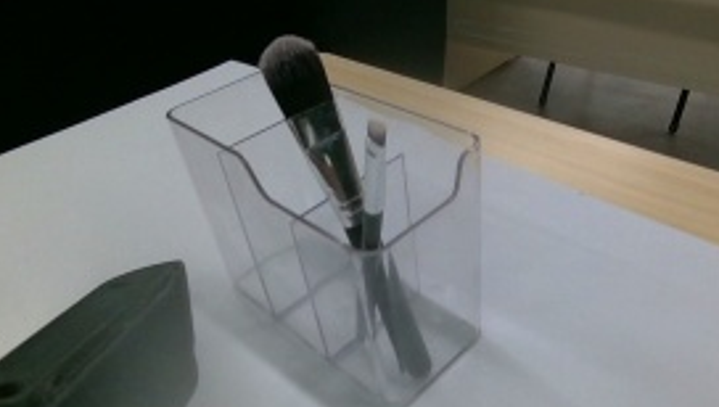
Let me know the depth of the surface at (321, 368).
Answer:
10.0in
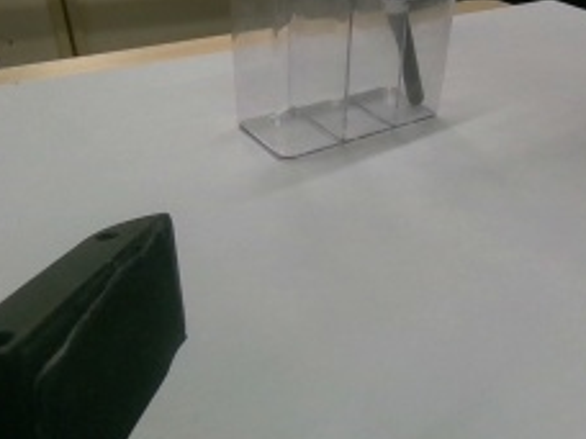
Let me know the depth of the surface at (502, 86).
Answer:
16.7in
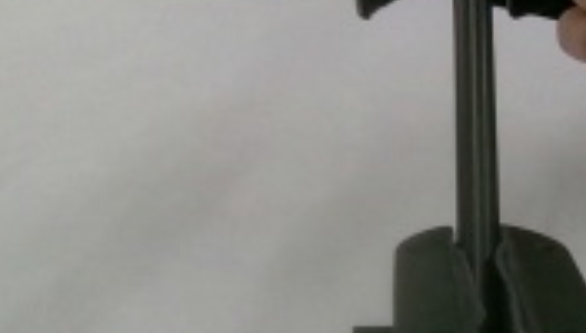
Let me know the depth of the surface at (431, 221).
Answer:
11.3in
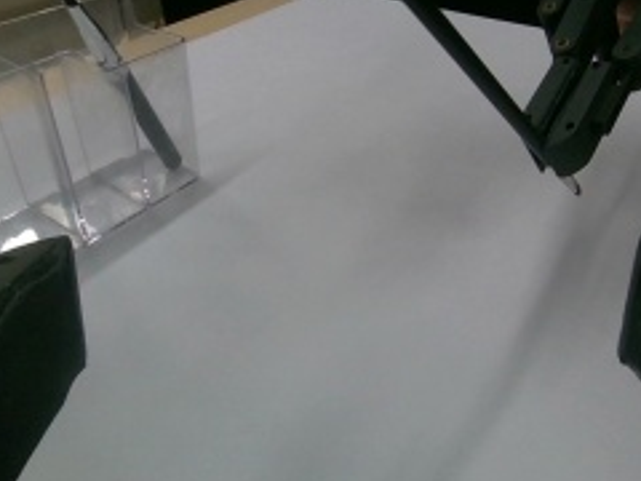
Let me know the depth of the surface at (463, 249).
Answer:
11.8in
